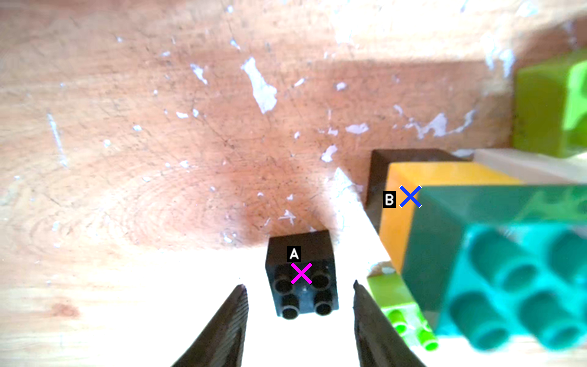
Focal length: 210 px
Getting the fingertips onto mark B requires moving one inch right, two inches up and zero inches back.
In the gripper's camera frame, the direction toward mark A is up.
